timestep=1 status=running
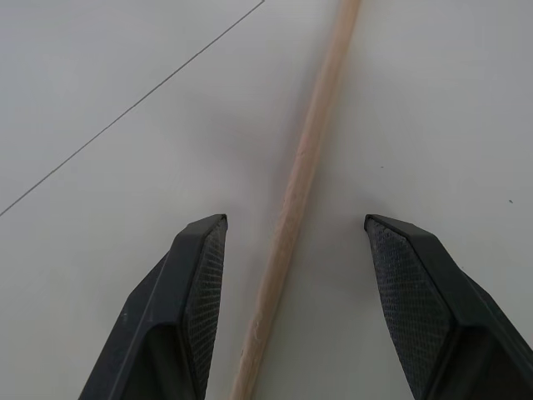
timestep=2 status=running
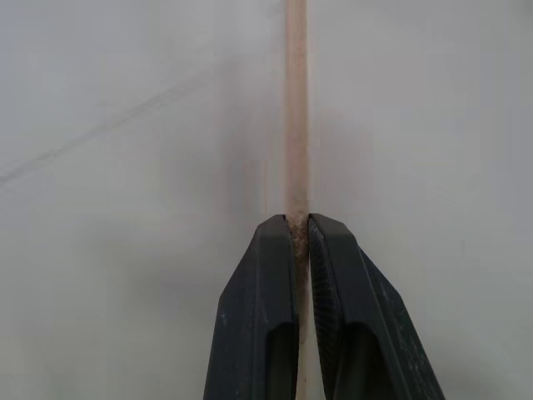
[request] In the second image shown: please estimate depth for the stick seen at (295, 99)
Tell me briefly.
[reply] About 12.1 centimetres.
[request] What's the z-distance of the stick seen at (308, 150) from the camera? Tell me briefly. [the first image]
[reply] About 11.1 centimetres from the camera.
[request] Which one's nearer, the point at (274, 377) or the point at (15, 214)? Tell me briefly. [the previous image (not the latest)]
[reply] Pretty sure it's the point at (274, 377).
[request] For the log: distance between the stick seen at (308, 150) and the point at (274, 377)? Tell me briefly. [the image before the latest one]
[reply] ~7.0 centimetres
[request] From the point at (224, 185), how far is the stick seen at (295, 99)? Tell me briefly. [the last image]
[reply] Approximately 4.1 centimetres.
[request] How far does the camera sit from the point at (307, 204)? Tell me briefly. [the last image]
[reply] Looks like 10.5 centimetres.
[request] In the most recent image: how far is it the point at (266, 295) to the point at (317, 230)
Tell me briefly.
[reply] That's roughly 2.5 centimetres.
